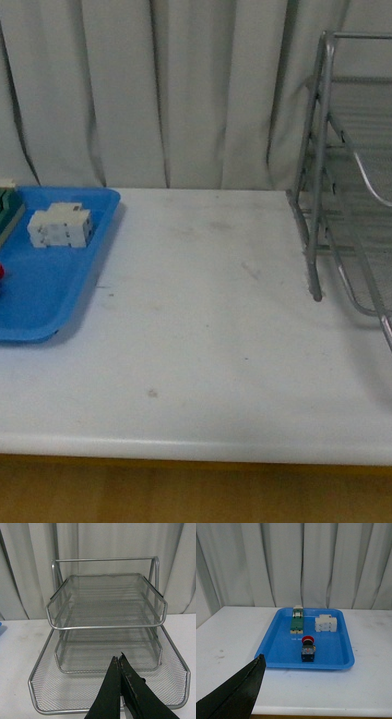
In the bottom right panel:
The fingertips would come level with the flat blue plastic tray near (305, 666) after a forward move of 225 mm.
I need to move sideways to line up with the flat blue plastic tray near (305, 666), and the move is 29 mm to the left.
